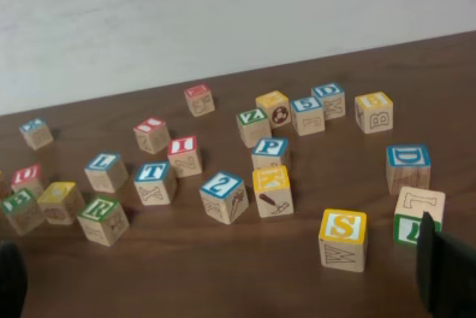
(1) Give your best guess for how wide the block @ <344, 223> is. Reply in plain English.
Solution: Roughly 3.1 cm.
(2) Straight-line distance, the block @ <344, 223> to the red-faced cube @ <184, 155>? Reply in plain English.
Solution: Roughly 18.0 cm in a straight line.
(3) depth from camera for the block @ <344, 223>
Reply in plain English.
Solution: It's 27.8 cm away.
